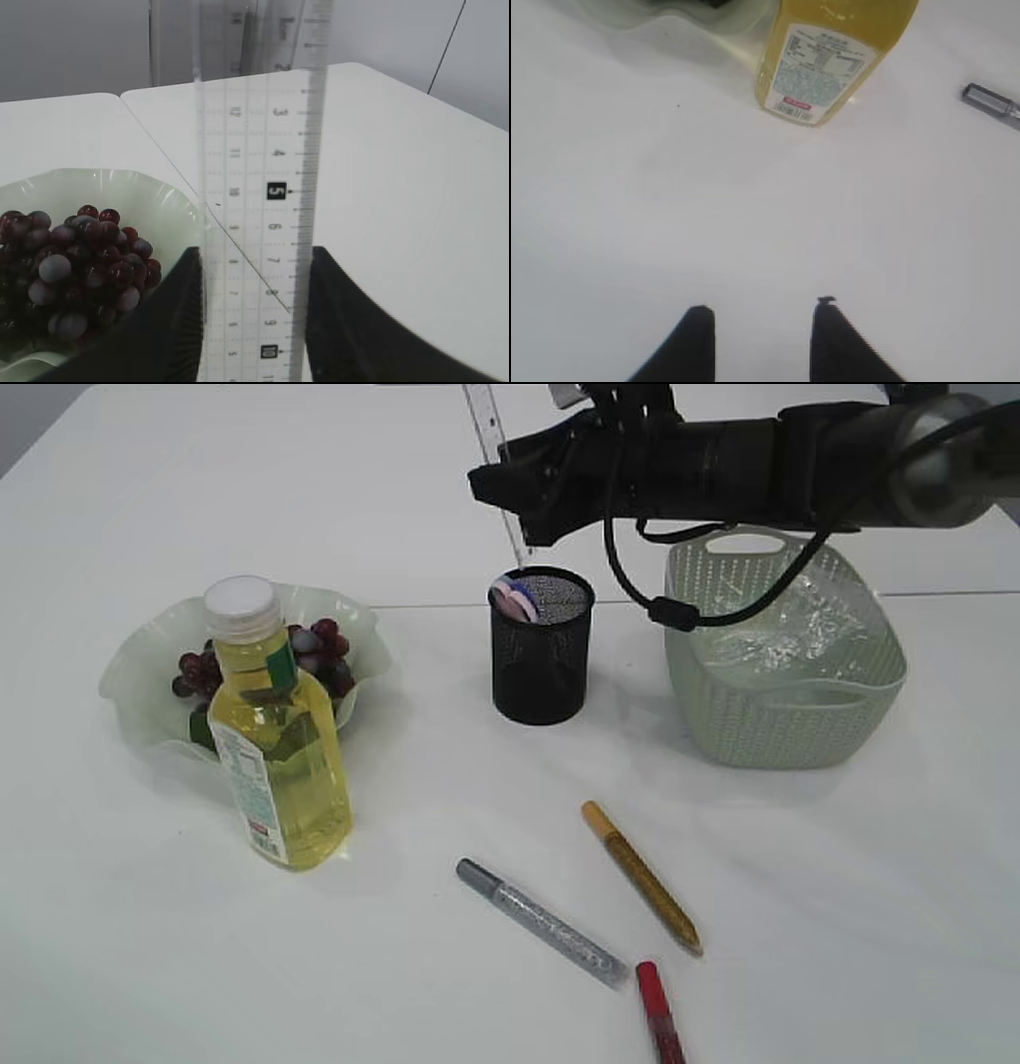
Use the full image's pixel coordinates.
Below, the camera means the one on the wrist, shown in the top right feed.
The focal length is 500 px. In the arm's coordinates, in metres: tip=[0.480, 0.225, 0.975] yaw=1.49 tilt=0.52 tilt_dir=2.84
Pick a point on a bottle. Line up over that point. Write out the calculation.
Bottle: pixel (835, 41)
Spot straight below the gripper: (719, 302)
Error right in the picture ≈ 0.045 m
Error up in the picture ≈ 0.122 m
Picture right, in the arm's axes = (cos(yaw), sin(yaw)) = (cos(1.49), sin(1.49)) = (0.081, 0.997)
Picture up, in the arm's axes = (-sin(yaw), cos(yaw)) = (-0.997, 0.081)
Move = error right × picture right + error up × picture up = 0.045 × (0.081, 0.997) + 0.122 × (-0.997, 0.081) = (-0.118, 0.055) m
Target = tip + move = (0.480, 0.225) + (-0.118, 0.055) = (0.362, 0.280) m
Distance to move = √((-0.118)² + 0.055²) = 0.130 m
Already lined up (within 0.02 m)? 0.130 ≥ 0.02, so no
